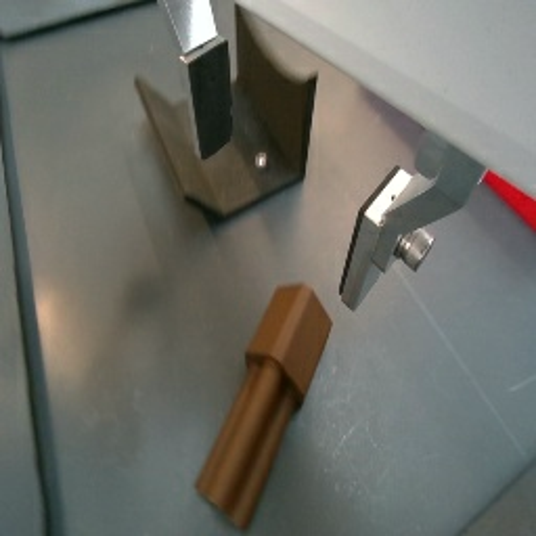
<question>How wide does the brown block at pixel column 285, row 350 measure in cm? Tell me briefly.</question>
<answer>Approximately 3 cm.</answer>
